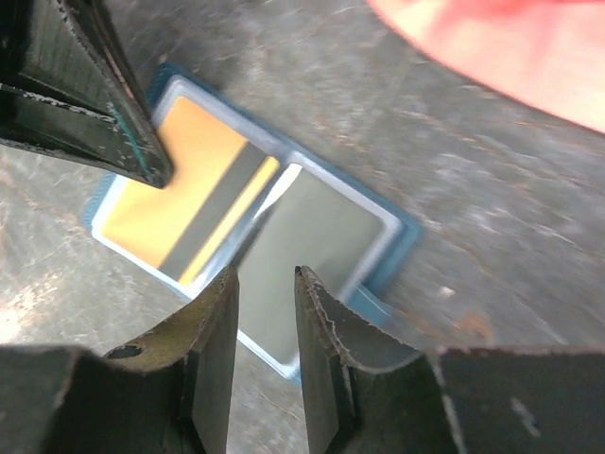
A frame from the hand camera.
**Question:** Quick one: depth of point (473, 183)?
**Answer:** Roughly 7.8 inches.

**Question:** How far back from the lens is point (60, 337)?
**Answer:** Estimated at 9.3 inches.

**Question:** How far from the camera would you say point (466, 238) is?
**Answer:** Close to 7.9 inches.

